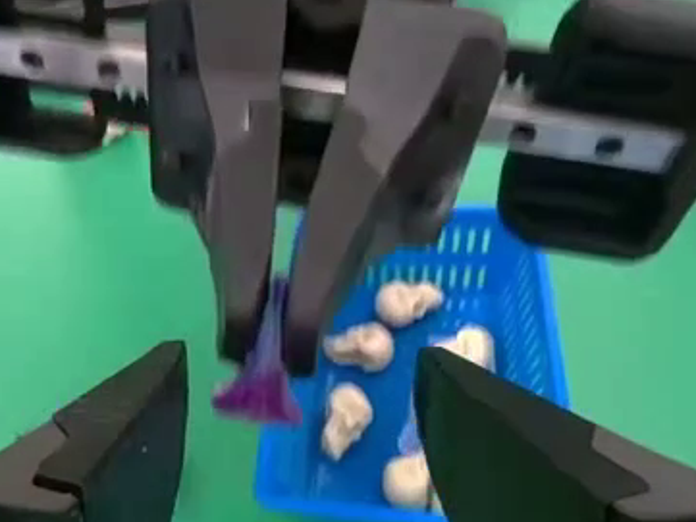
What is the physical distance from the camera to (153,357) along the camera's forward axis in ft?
0.313

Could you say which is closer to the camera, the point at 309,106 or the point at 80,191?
the point at 309,106

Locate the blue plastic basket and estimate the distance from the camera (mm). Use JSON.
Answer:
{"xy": [500, 330], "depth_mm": 319}

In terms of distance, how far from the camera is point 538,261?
289mm

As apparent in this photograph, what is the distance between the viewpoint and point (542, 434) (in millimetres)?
75

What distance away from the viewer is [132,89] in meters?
0.162

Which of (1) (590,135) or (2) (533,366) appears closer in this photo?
(1) (590,135)

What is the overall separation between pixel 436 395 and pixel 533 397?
1.6 centimetres

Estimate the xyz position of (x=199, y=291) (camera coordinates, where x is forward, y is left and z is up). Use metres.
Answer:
(0.361, 0.089, -0.018)

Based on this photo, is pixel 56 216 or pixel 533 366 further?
pixel 56 216

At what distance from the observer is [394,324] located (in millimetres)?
325

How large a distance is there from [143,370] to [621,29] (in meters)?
0.128

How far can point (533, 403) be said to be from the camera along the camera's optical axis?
3.33 inches

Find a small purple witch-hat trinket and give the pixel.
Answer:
(255,388)

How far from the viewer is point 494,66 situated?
134mm

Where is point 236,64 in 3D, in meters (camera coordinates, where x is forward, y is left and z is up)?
(0.123, 0.023, 0.040)

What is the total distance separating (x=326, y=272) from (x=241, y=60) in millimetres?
51

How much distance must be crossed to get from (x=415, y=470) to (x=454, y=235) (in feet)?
0.373

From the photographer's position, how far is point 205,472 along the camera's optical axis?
0.292m
